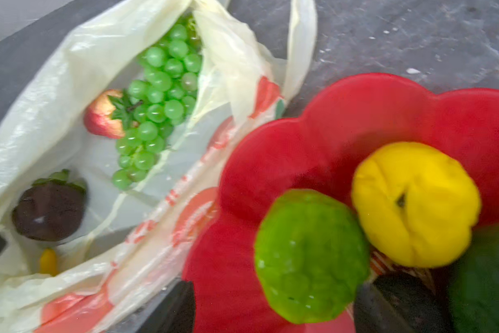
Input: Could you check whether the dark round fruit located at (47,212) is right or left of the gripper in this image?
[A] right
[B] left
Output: B
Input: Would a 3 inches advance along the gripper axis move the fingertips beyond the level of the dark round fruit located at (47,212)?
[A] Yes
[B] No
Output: B
